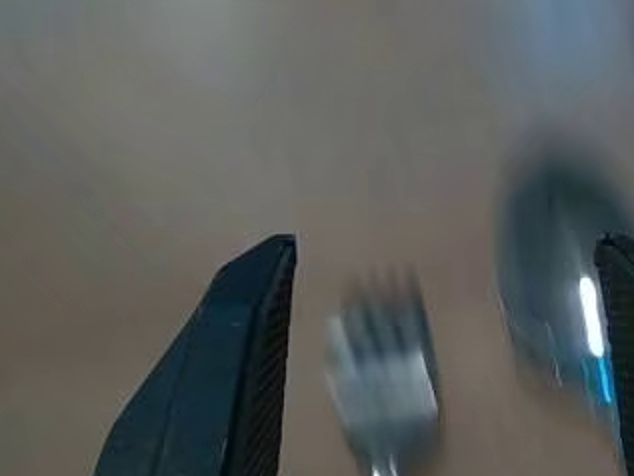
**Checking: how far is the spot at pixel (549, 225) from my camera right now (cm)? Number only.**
18.1

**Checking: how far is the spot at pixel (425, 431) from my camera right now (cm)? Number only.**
15.8

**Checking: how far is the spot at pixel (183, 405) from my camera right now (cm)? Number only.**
7.5

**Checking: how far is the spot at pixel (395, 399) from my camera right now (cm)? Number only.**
16.5

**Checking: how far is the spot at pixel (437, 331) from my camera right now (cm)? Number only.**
17.2

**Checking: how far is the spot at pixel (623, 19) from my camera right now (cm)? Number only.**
23.4

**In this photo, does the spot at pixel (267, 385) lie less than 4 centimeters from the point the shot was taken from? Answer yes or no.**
No

